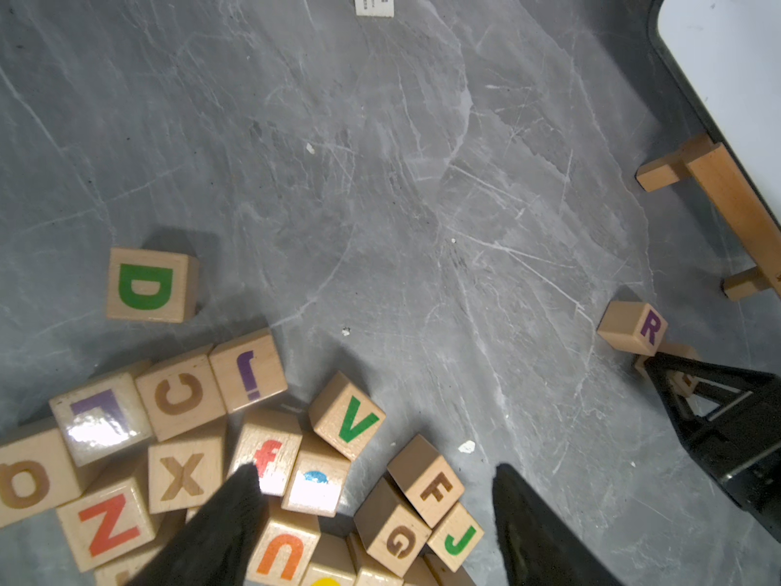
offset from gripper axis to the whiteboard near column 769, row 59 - 0.243 meters right, 0.118 meters up
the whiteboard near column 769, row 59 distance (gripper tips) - 0.327 meters
